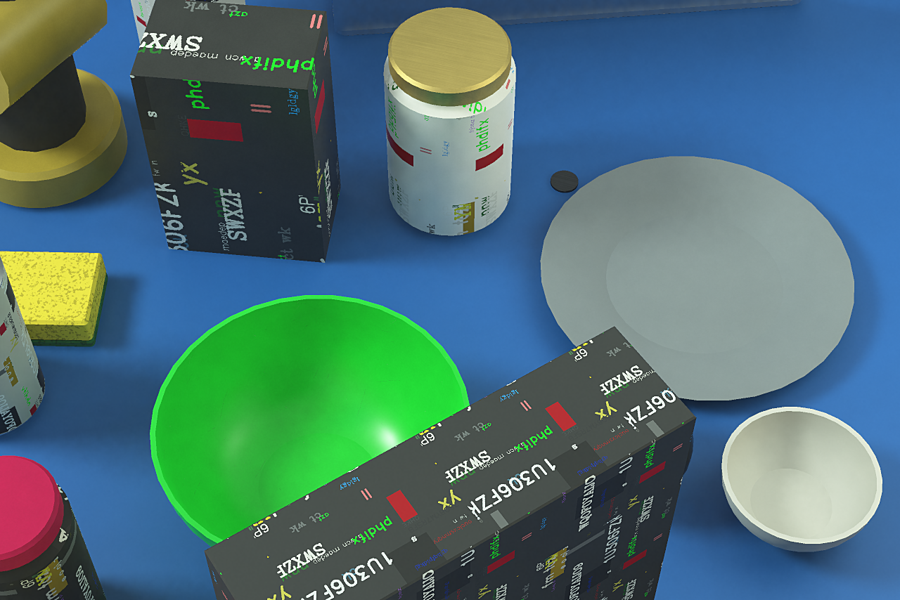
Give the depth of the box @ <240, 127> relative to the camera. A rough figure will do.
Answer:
93 cm.
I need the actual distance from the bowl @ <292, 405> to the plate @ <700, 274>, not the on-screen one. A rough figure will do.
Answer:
28 cm.
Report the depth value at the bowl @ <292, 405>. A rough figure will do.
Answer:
94 cm.
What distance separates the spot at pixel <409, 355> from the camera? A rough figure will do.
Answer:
92 cm.
